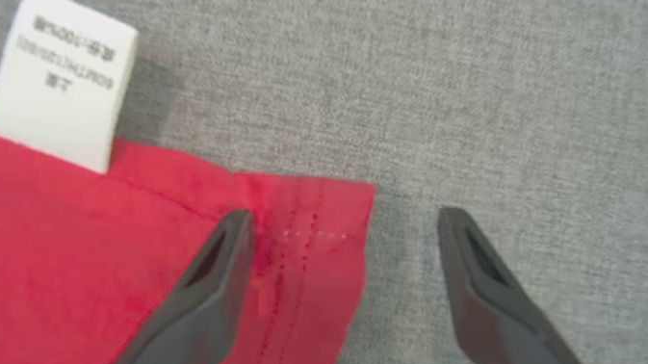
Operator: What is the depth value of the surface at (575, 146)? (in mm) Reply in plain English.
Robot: Relative to the camera, the surface at (575, 146) sits at a depth of 125 millimeters.
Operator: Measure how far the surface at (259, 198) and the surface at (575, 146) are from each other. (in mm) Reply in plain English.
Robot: The distance from the surface at (259, 198) to the surface at (575, 146) is 84 millimeters.
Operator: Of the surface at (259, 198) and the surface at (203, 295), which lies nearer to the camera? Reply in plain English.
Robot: Comparing how far the surface at (259, 198) and the surface at (203, 295) are from the camera, the nearer is the surface at (203, 295).
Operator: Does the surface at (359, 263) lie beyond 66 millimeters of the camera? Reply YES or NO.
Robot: YES
